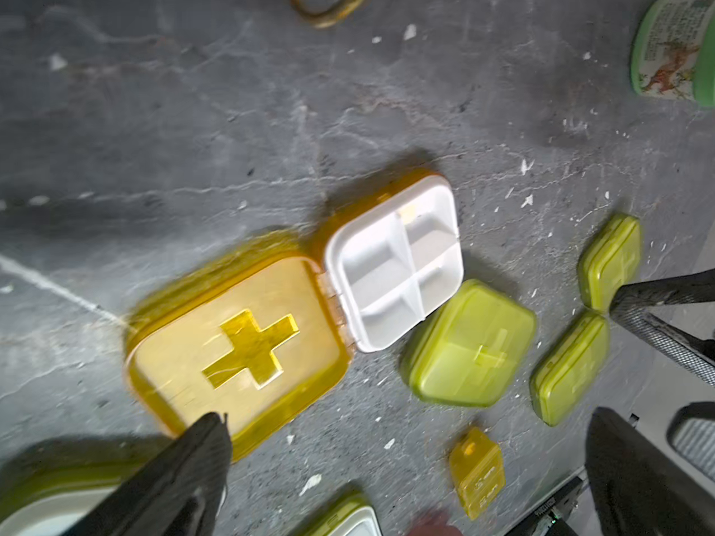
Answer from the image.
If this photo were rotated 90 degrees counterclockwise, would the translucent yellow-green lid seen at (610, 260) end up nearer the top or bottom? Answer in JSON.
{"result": "top"}
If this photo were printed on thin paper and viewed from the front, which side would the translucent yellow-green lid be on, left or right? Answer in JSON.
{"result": "right"}
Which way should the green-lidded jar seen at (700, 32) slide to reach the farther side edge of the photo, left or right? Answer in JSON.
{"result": "left"}
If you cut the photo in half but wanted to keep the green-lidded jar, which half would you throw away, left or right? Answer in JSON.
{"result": "left"}
